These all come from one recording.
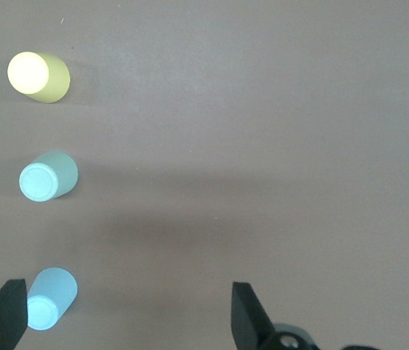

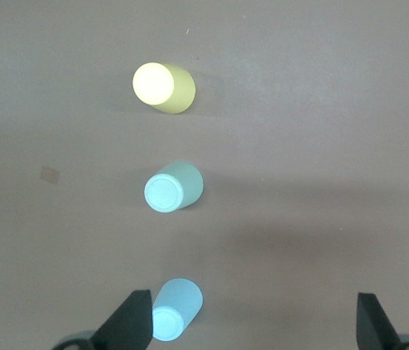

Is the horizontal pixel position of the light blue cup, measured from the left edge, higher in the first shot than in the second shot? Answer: no
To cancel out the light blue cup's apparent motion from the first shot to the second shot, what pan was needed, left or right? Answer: right
